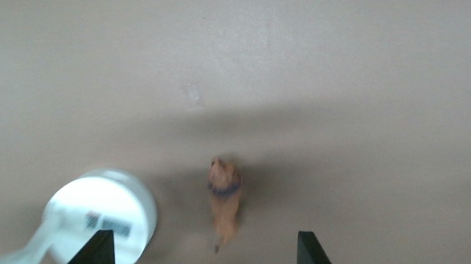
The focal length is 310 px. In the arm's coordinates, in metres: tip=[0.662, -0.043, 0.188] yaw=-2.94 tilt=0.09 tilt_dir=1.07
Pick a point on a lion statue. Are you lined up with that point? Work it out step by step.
Lion statue: pixel (224, 198)
Going straight down, the gripper lands at: (225, 160)
Gap right in the picture ≈ 0.000 m
Gap up in the picture ≈ -0.037 m
Picture right, in the arm's axes = (cos(yaw), sin(yaw)) = (cos(-2.94), sin(-2.94)) = (-0.980, -0.200)
Picture up, in the arm's axes = (-sin(yaw), cos(yaw)) = (0.200, -0.980)
Move = gap right × picture right + gap up × picture up = 0.000 × (-0.980, -0.200) + (-0.037) × (0.200, -0.980) = (-0.007, 0.036) m
Goal = tip + move = (0.662, -0.043) + (-0.007, 0.036) = (0.655, -0.007) m
Distance to move = √((-0.007)² + 0.036²) = 0.037 m
Lined up (within 0.02 m)? 0.037 ≥ 0.02, so no
